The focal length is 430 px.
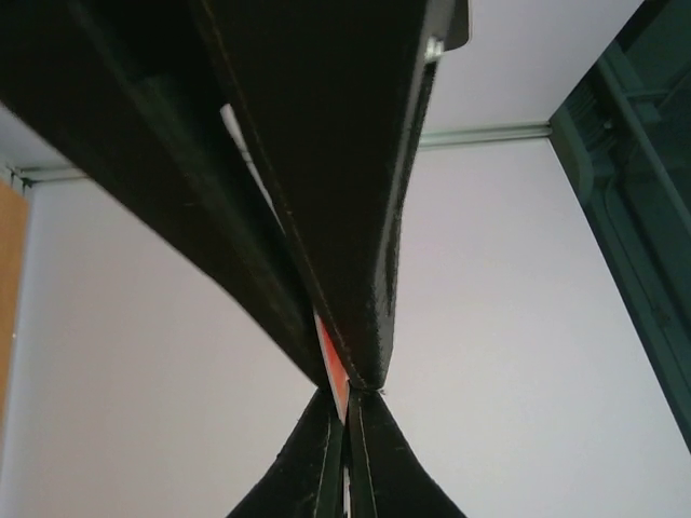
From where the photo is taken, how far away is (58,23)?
0.041 m

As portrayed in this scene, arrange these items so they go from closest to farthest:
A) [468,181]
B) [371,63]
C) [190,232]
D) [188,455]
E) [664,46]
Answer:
1. [371,63]
2. [190,232]
3. [188,455]
4. [468,181]
5. [664,46]

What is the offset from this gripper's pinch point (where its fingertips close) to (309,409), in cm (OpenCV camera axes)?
(-0.7, -0.6, -1.7)

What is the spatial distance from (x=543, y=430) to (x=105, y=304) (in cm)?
68.0

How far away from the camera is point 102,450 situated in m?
0.565

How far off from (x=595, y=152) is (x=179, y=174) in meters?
3.101

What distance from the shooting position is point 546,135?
84.4 cm

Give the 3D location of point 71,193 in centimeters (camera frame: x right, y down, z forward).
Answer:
(-46.1, -10.6, 71.7)

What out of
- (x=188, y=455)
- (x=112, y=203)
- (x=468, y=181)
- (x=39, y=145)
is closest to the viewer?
(x=188, y=455)

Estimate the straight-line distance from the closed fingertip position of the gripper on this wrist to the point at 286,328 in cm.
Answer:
3.4

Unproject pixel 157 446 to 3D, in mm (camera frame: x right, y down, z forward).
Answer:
(-252, 259, 572)

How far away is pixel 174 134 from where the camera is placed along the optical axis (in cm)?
4.9

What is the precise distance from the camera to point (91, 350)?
0.616 metres

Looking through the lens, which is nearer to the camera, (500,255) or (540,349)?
(540,349)

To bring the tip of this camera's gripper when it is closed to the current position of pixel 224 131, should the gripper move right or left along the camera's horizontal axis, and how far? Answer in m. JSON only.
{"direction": "left", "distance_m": 0.017}

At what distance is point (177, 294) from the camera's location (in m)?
0.659

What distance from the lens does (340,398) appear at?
0.267 feet

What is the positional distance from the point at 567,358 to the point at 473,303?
16.5 cm

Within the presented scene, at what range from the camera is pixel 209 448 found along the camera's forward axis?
57.5 centimetres

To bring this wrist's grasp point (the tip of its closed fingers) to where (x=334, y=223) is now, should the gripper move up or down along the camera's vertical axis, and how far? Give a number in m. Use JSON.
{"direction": "up", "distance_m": 0.038}

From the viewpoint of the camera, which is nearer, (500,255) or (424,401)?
(424,401)

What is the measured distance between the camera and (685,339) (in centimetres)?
230.3

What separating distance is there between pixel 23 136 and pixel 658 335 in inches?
116.55

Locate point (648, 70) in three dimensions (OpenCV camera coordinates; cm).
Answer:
(171.0, -103.6, 234.6)

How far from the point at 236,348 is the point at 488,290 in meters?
0.410

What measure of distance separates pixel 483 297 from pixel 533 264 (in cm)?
11.5

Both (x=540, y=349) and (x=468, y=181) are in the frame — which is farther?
(x=468, y=181)
